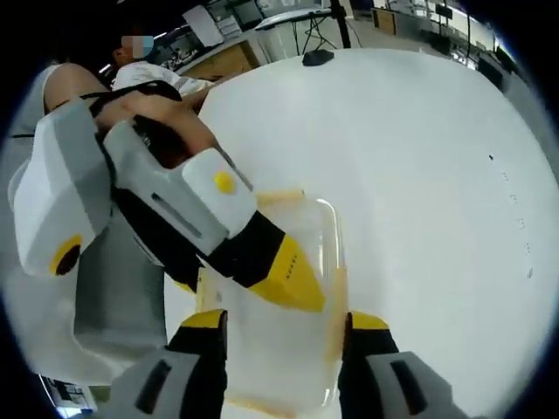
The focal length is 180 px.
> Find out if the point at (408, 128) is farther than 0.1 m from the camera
yes
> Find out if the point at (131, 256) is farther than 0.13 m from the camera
yes
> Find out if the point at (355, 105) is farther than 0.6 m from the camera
no
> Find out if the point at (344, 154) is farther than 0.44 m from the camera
no
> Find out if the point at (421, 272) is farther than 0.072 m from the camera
yes
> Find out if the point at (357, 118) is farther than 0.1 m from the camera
yes
